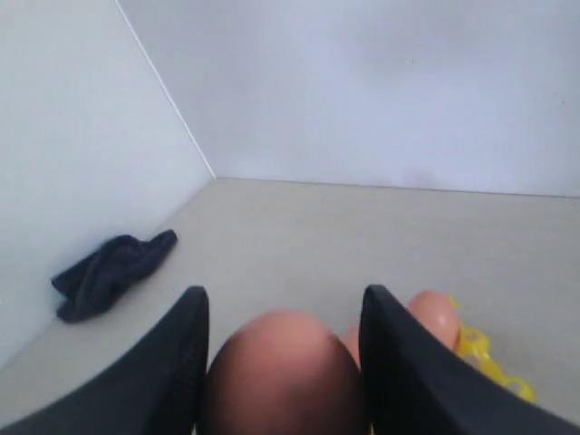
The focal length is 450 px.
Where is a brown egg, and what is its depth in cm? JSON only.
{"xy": [431, 307], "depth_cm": 34.4}
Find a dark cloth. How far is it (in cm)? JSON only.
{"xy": [93, 285], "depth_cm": 68.2}
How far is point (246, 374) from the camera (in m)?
0.077
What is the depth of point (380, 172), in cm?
62.9
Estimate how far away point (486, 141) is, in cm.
49.8
